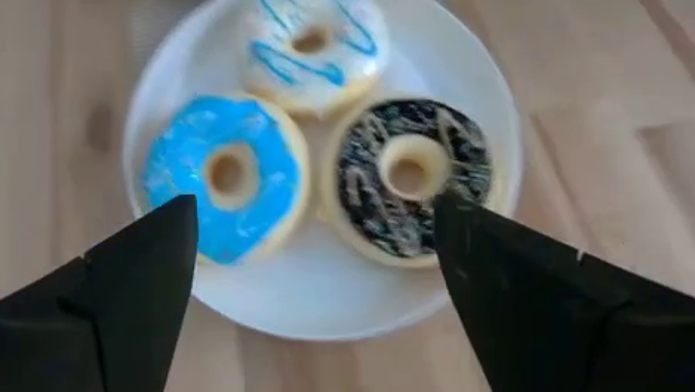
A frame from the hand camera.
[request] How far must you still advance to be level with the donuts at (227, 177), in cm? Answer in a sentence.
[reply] For the fingertips to be even with the donuts at (227, 177), the arm must advance 10.3 cm.
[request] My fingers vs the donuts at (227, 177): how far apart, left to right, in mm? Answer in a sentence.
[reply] The off-center distance of the donuts at (227, 177) from the gripper centerline is 33 mm to the left.
